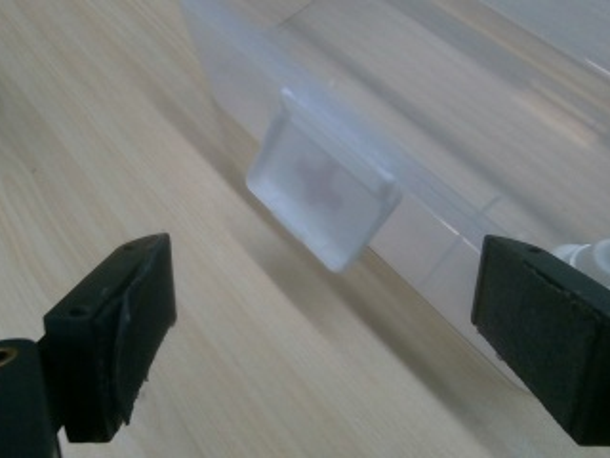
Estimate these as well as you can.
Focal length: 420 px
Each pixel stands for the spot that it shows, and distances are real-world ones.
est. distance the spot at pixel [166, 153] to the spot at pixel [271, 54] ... 12.5 cm
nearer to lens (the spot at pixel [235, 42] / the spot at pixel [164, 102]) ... the spot at pixel [235, 42]
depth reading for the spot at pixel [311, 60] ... 30.8 cm
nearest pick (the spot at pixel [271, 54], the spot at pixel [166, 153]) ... the spot at pixel [271, 54]
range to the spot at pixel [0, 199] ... 26.7 cm
